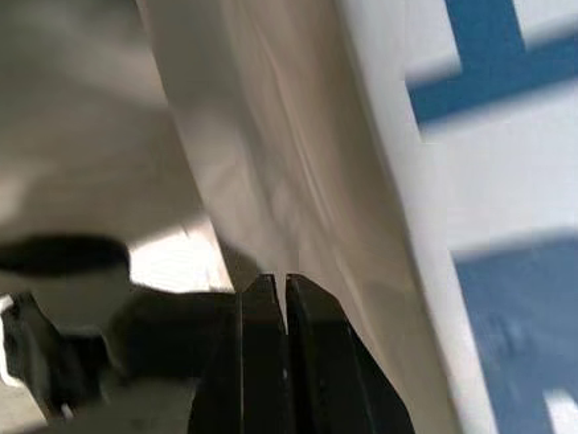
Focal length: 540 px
point-to-point distance the point at <384, 43>–the point at <540, 205> (mm) = 45
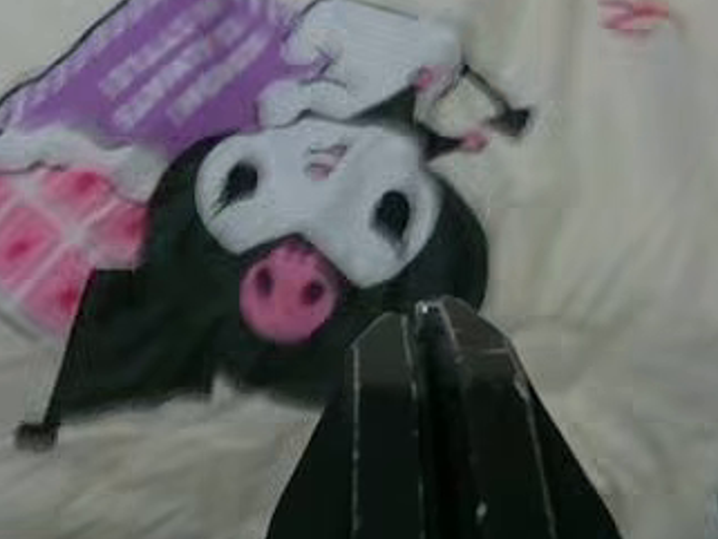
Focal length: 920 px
point-to-point distance the point at <77, 457>–the point at <14, 101> (mm) = 146
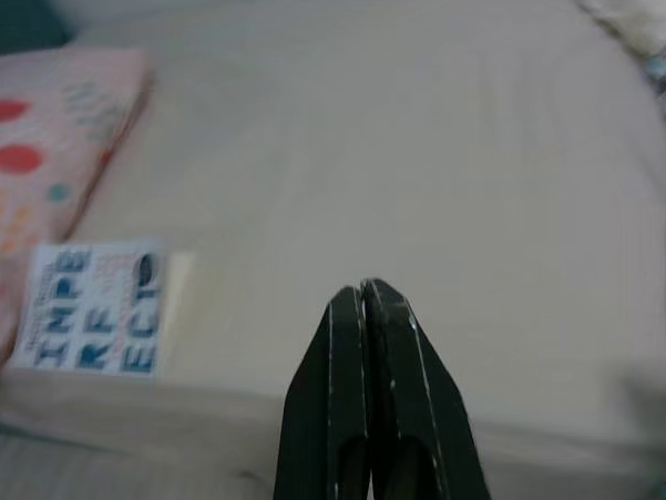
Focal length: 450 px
point-to-point distance the point at <532, 128>–the point at <106, 157> (mm) = 575
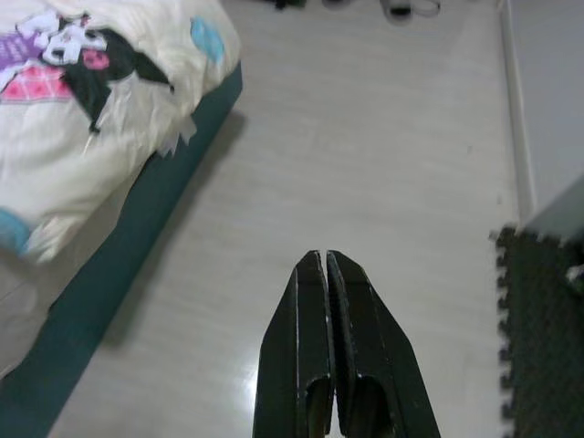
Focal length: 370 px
point-to-point distance the point at <511, 54>–the point at <319, 323> (mm) = 1603
